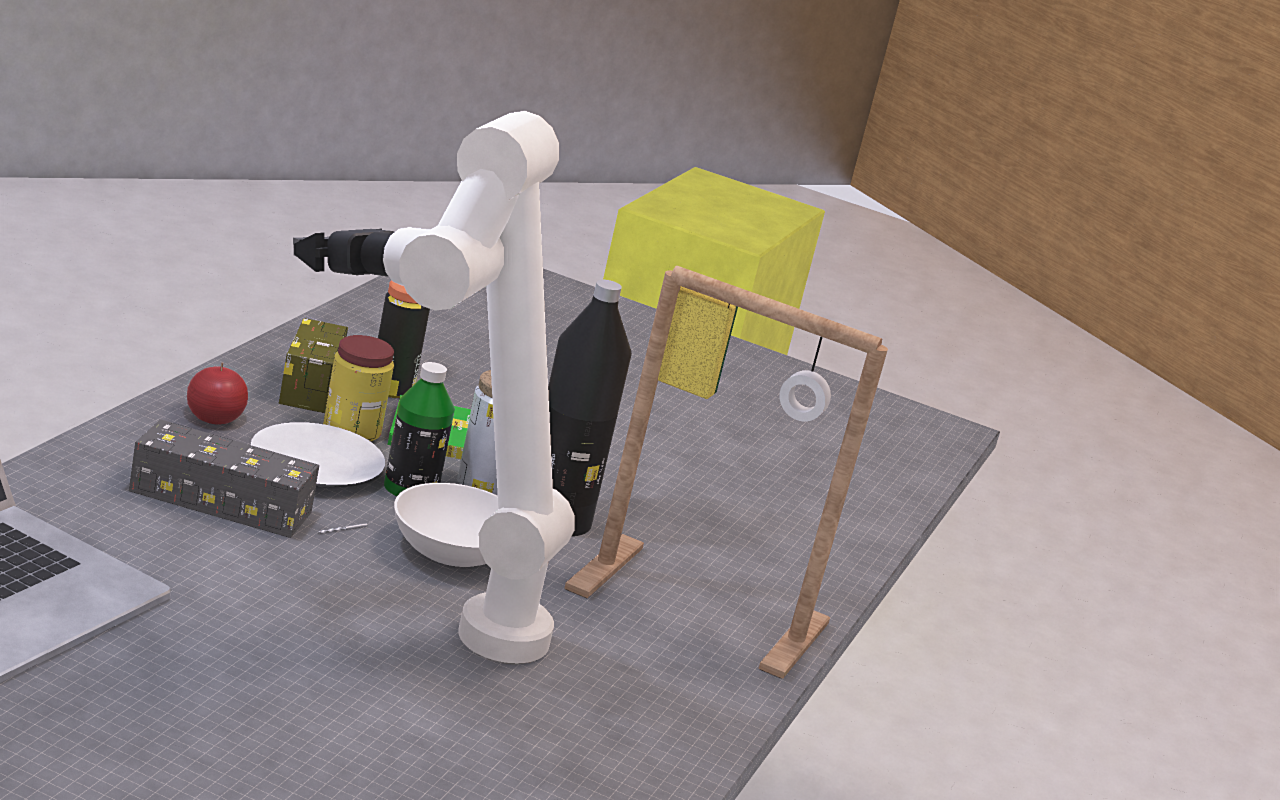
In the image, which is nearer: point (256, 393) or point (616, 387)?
point (616, 387)

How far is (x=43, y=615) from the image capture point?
211.8 centimetres

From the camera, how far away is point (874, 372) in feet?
7.441

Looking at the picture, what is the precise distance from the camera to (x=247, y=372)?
9.088 feet

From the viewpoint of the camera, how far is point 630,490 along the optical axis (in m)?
2.438

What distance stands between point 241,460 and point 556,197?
4066 mm

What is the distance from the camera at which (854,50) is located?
6936 mm

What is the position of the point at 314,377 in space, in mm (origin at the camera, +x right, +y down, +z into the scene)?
(-414, -29, 2688)

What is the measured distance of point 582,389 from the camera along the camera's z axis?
2463 millimetres

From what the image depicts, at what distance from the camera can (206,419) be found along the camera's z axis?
2589mm

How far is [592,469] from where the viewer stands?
251.4cm

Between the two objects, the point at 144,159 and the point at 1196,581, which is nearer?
the point at 1196,581

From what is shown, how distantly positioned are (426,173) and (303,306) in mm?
1157

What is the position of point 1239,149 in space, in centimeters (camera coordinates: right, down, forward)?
(165.0, -69.0, 582.3)

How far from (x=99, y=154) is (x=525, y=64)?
130.5cm

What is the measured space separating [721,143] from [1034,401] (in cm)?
160.2
